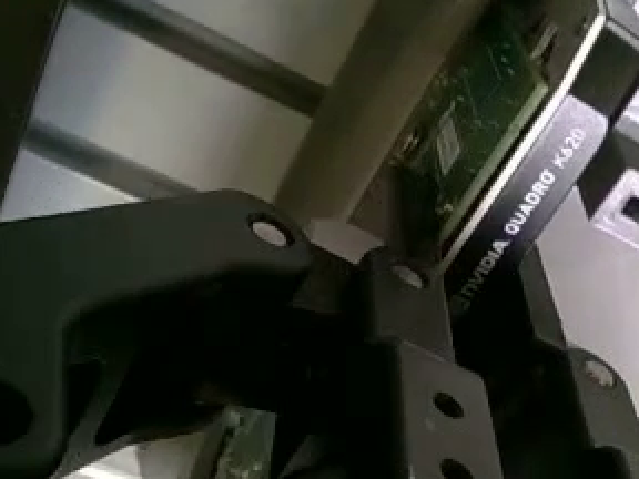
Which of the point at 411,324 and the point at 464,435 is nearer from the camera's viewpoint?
the point at 464,435

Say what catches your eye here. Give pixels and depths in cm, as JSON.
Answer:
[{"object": "gpu", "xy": [518, 120], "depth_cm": 13.1}]

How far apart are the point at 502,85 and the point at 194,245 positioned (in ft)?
0.21

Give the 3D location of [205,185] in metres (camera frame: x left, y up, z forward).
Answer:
(0.028, 0.013, 0.221)

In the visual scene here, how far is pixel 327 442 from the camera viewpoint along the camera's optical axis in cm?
9.7

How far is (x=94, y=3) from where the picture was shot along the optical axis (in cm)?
20.2

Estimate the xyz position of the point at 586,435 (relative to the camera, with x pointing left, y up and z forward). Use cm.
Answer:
(-3.3, -2.4, 10.3)

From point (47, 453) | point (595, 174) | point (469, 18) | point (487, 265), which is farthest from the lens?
point (595, 174)

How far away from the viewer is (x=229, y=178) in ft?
0.72

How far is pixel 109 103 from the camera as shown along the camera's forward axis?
0.21 metres

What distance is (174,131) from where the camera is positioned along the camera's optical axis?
0.21 m

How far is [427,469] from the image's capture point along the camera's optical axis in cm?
7.8

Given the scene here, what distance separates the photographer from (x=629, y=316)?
0.22 metres

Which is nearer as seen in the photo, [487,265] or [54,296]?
[54,296]

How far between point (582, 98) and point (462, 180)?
0.02 meters

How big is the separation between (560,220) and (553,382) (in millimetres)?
99

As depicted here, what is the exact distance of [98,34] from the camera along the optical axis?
0.673 feet

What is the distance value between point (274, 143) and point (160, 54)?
0.03 metres
